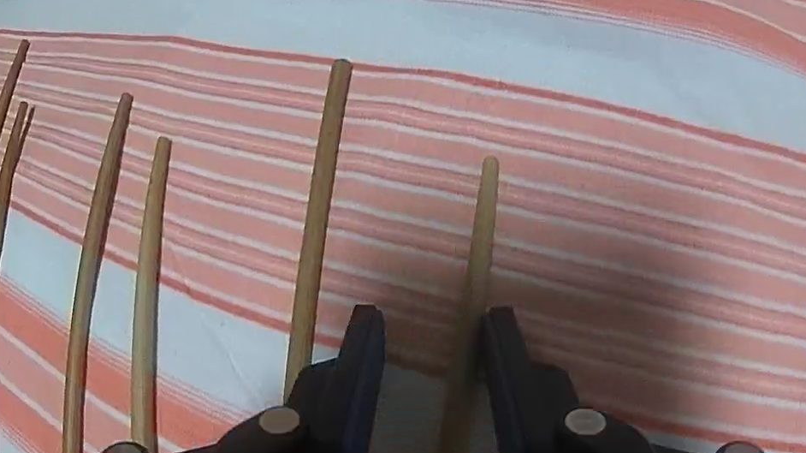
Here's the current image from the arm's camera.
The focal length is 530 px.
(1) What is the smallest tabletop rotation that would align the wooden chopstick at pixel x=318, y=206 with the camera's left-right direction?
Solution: 84°
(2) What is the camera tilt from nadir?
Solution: 20°
